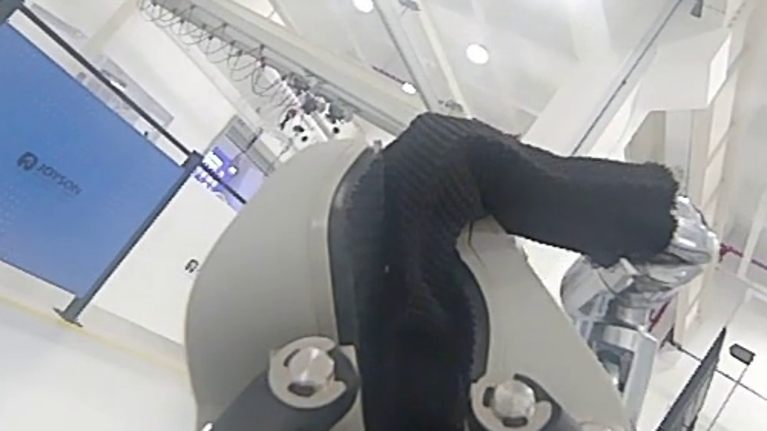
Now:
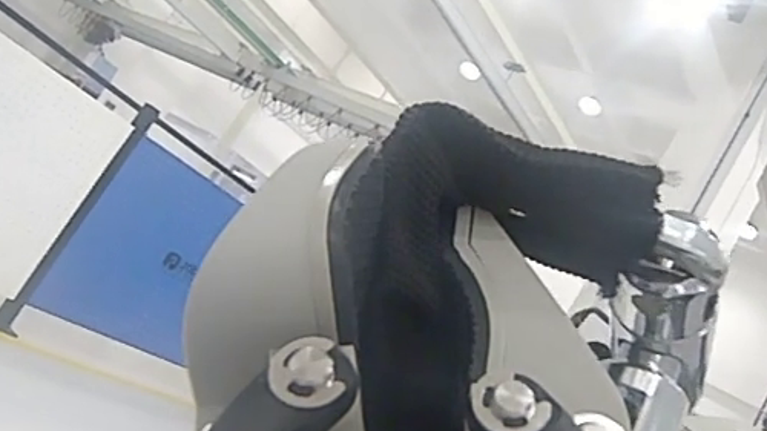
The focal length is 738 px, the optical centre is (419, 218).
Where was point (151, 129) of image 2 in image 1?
[14, 16]
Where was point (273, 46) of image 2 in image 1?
out of view
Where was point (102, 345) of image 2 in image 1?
out of view
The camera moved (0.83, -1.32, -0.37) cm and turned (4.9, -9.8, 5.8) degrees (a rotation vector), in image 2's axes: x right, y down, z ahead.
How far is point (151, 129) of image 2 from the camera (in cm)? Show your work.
Same point in image 1: (14, 16)
Lens distortion: too large to triangulate
Estimated depth ≈ 330.6 cm
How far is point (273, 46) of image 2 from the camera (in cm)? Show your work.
Same point in image 1: out of view, so can't triangulate
Estimated depth ≈ 657.7 cm
